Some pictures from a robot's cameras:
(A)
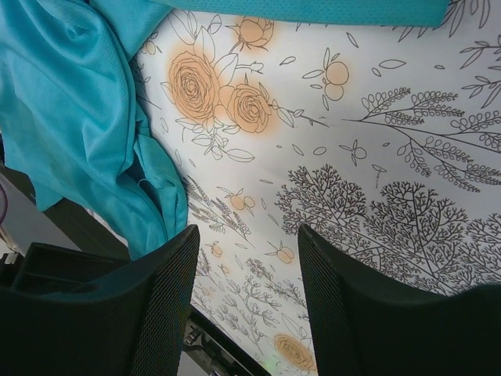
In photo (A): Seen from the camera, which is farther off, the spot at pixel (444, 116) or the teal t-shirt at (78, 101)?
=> the teal t-shirt at (78, 101)
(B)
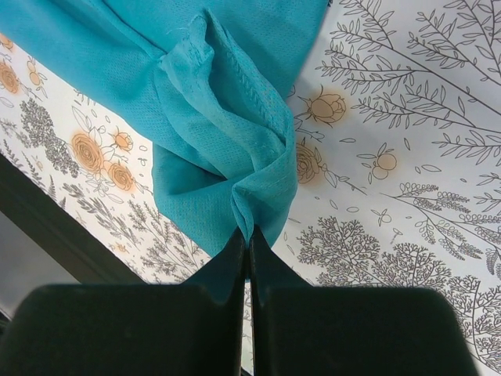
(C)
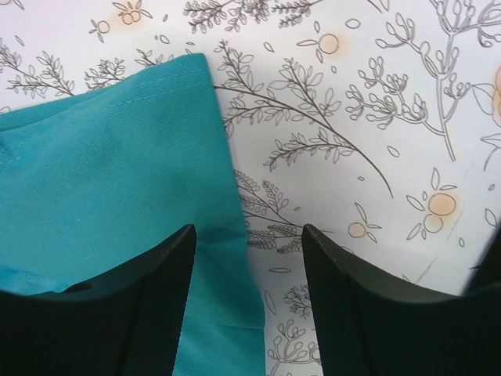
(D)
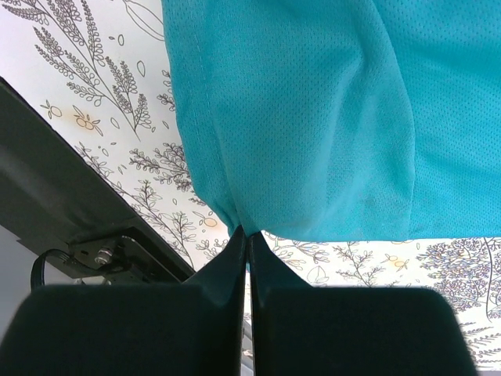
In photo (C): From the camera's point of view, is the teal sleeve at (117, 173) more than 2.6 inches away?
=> yes
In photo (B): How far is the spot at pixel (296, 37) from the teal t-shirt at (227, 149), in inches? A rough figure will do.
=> It comes to 3 inches.
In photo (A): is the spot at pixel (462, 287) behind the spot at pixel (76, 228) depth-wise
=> no
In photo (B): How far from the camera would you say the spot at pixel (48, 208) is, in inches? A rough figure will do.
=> Somewhere near 15 inches.
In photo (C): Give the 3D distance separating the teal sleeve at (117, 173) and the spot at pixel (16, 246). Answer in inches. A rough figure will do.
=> 3 inches
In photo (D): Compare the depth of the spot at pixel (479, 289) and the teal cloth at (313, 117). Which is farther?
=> The spot at pixel (479, 289), it's more distant.
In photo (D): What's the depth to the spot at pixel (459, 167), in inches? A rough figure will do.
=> Around 6 inches.
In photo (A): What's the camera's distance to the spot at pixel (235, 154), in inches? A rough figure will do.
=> Around 7 inches.
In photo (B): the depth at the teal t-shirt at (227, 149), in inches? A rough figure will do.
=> Roughly 7 inches from the viewpoint.
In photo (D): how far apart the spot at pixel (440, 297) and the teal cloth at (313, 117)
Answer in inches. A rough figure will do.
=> That's roughly 4 inches.
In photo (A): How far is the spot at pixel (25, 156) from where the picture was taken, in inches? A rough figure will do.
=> Its depth is about 16 inches.
